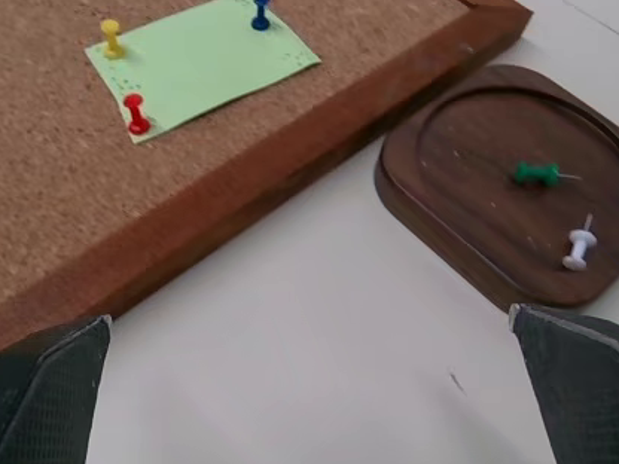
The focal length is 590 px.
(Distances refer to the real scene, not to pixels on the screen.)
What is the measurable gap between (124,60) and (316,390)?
142 millimetres

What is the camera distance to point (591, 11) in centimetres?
29.8

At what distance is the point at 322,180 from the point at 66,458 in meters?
0.151

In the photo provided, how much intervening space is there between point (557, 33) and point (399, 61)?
0.093 m

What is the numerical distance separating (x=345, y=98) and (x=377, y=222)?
4.9cm

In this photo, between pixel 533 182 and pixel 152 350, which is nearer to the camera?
pixel 152 350

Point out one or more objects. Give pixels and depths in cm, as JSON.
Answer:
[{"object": "white pin", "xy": [578, 249], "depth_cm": 19.8}, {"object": "green pushpin", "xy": [533, 176], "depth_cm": 21.4}, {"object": "blue pin", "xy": [261, 11], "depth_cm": 23.5}, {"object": "yellow pin", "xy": [110, 34], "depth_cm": 21.4}, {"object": "brown tray", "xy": [490, 223], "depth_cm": 20.3}, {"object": "red pushpin", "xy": [137, 113], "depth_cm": 19.7}]

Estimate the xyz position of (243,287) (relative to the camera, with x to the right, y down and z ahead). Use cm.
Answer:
(-2.1, 1.8, 18.5)

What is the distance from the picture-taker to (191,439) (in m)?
0.156

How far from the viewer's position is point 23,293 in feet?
0.532

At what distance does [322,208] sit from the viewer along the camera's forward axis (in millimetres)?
209

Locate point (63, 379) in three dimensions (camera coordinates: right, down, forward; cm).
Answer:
(-3.4, 2.1, 7.8)

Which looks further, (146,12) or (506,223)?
(146,12)

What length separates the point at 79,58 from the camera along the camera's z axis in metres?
0.218

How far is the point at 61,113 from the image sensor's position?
7.95 inches

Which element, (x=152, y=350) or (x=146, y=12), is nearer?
(x=152, y=350)

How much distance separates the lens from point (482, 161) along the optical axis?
0.219 meters

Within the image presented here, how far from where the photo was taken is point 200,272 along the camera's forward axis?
0.187 meters
